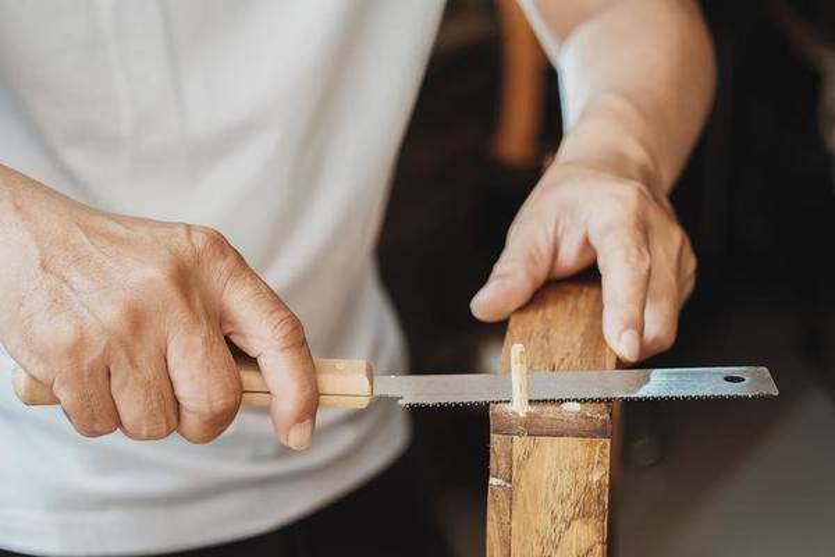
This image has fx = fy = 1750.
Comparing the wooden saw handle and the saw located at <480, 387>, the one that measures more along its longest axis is the saw.
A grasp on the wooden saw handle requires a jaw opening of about 1.8 centimeters.
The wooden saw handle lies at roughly 74.8 centimeters from the camera.
